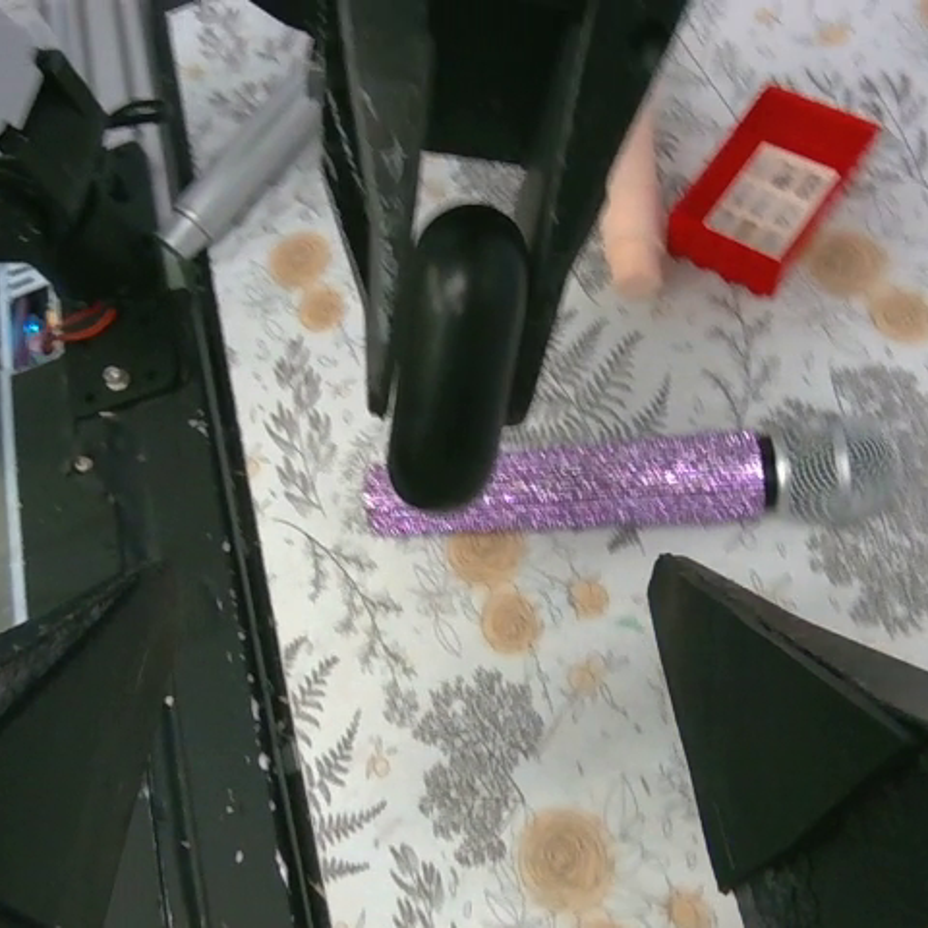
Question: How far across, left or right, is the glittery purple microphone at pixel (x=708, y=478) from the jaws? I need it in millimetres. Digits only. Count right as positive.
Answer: +129

